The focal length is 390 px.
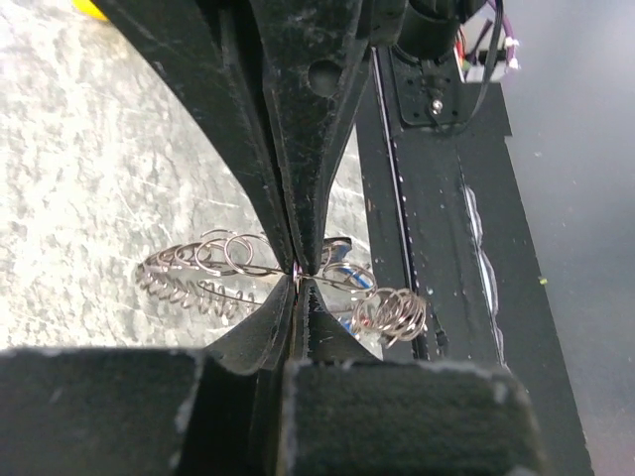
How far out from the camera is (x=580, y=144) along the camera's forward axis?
39.4cm

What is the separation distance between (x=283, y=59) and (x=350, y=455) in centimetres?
7.0

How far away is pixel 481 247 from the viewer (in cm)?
35.8

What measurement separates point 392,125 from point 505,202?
0.134m

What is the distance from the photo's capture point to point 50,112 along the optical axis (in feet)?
1.286

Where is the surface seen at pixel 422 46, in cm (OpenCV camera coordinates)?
(10.7, -19.6, 38.9)

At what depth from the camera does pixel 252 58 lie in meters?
0.082

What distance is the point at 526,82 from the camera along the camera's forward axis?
0.414 m

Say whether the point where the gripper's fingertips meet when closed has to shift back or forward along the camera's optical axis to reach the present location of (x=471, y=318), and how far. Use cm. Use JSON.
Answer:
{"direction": "forward", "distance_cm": 19.1}

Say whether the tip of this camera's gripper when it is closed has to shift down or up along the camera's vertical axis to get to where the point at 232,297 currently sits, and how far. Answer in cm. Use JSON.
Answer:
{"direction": "down", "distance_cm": 3.2}

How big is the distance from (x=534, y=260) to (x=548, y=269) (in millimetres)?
15

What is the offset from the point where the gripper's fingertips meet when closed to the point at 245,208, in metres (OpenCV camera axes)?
(-0.061, -0.048, 0.218)

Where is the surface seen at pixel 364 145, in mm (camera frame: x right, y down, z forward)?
(49, -96, 394)

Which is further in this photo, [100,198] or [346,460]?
[100,198]

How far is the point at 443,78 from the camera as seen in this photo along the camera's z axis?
0.404m

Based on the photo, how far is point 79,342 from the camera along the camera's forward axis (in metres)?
0.328

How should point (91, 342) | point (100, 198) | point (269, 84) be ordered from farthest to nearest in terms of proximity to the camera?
1. point (100, 198)
2. point (91, 342)
3. point (269, 84)

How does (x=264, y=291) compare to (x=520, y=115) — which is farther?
(x=520, y=115)

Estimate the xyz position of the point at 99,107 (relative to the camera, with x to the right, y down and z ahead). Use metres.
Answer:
(-0.222, -0.137, 0.395)

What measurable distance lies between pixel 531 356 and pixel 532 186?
162 millimetres

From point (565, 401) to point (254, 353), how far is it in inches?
13.63

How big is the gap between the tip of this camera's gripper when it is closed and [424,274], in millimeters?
228

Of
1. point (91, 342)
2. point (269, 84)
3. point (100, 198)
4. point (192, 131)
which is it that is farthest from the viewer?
point (192, 131)

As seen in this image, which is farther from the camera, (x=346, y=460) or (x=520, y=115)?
(x=520, y=115)

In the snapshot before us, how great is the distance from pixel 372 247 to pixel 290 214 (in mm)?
255

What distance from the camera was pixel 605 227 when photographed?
0.368 metres

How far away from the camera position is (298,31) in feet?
0.228
